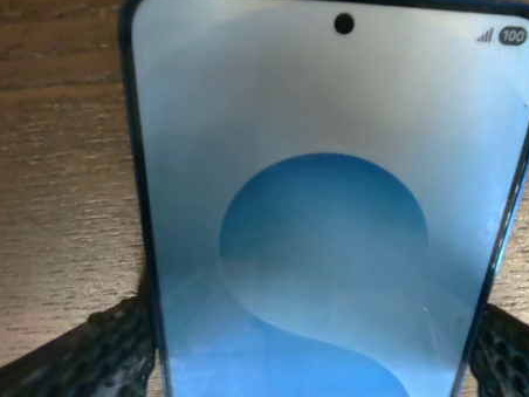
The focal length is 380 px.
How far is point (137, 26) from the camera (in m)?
0.063
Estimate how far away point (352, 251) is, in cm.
8.0
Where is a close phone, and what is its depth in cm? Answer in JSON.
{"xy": [337, 105], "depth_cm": 6.8}
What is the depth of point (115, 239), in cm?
9.1
